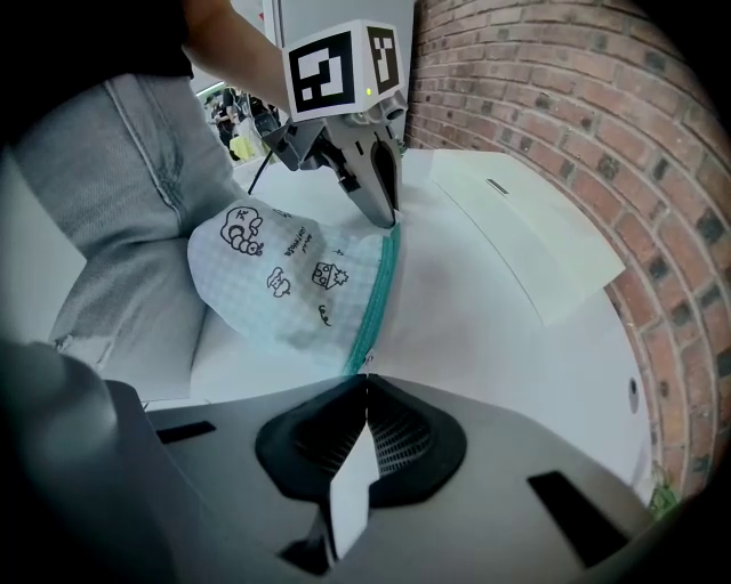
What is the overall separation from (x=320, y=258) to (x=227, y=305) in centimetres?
8.7

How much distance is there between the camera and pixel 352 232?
0.203 m

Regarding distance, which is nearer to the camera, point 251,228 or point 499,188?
point 251,228

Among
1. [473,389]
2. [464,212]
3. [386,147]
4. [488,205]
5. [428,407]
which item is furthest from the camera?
[464,212]

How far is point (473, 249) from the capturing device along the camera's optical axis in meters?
0.190

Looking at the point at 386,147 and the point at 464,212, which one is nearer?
the point at 386,147

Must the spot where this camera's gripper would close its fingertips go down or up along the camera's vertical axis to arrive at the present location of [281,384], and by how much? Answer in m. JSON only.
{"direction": "down", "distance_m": 0.019}

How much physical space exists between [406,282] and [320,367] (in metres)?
0.108

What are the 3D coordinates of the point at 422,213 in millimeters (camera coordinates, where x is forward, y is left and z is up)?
(228, -78, 111)

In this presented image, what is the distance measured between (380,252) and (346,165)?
85 mm

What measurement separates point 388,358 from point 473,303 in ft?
0.320

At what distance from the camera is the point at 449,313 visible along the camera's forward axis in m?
0.146

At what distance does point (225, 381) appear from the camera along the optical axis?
0.113 m

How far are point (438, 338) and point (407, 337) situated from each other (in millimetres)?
26

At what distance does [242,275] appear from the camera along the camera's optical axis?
116mm

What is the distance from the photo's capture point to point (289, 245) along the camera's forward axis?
4.94 inches

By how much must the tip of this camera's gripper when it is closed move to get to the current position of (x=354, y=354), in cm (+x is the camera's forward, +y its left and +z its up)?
(1.3, 0.2, 0.7)

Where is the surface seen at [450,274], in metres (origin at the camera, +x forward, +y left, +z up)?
(0.170, -0.087, 0.018)

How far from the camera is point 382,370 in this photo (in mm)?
121

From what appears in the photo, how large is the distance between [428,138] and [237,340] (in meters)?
0.934

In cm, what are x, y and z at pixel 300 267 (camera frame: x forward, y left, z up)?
(12.7, 5.1, 1.8)

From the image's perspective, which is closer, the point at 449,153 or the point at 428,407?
the point at 428,407

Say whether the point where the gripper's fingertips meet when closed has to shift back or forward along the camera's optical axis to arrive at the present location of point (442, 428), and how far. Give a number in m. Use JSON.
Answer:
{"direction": "back", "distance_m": 0.058}

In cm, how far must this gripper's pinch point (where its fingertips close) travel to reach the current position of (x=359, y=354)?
1.6

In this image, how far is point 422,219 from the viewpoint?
220mm

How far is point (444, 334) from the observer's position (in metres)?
0.135

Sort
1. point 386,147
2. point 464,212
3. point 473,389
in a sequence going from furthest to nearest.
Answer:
point 464,212 → point 386,147 → point 473,389
